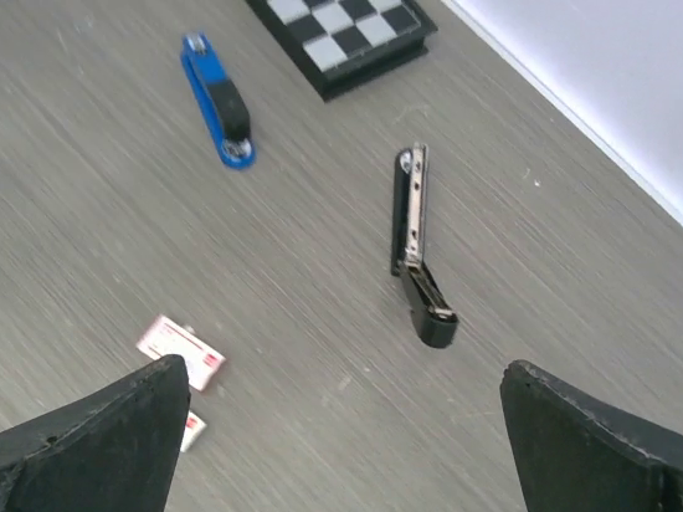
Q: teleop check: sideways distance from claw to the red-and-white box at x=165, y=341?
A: 164 millimetres left or so.
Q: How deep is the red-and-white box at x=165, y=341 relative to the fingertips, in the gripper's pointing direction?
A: The red-and-white box at x=165, y=341: 200 millimetres.
